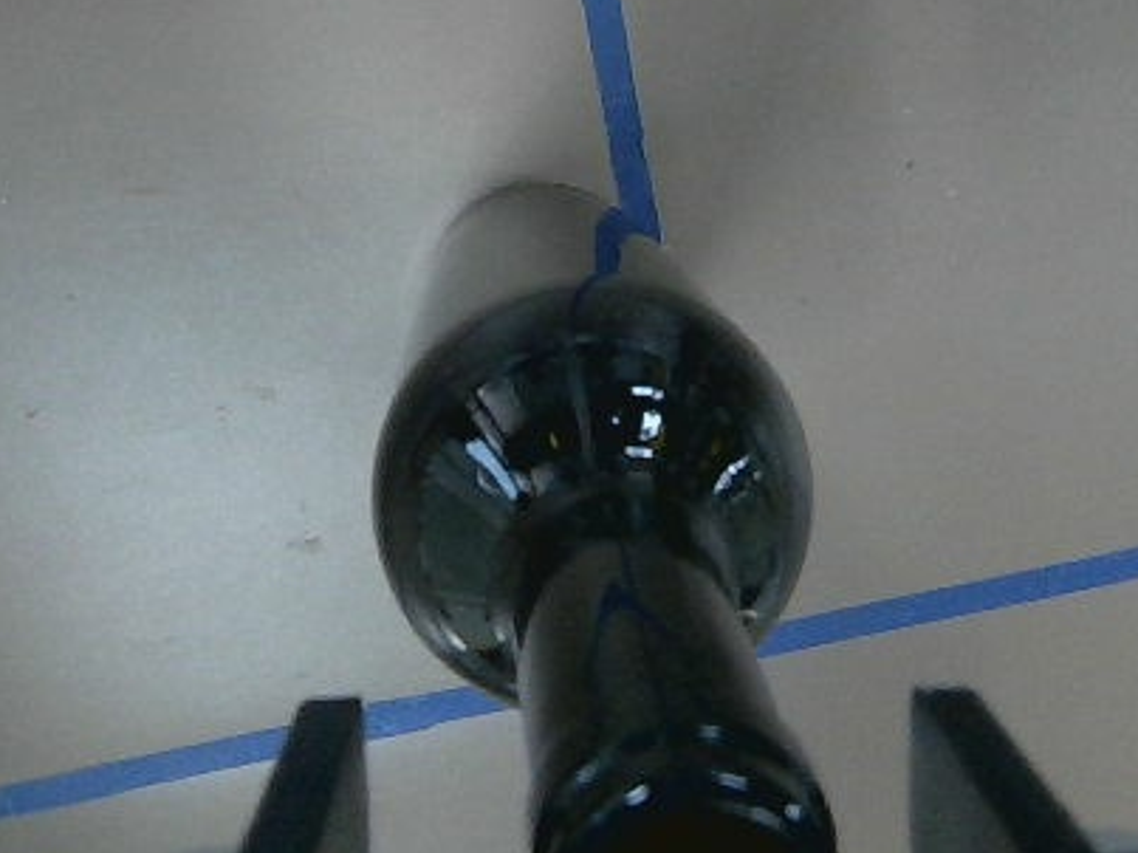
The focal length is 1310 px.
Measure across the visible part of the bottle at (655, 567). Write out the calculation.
Actual size ~ 6.4 cm
Edge pixels: (392, 588), (803, 556)
Size in pixels = sqrt((803 - 392)**2 + (588 - 556)**2) = 412 px
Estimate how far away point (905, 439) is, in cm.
37.2
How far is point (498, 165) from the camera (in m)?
0.350
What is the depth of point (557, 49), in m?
0.345
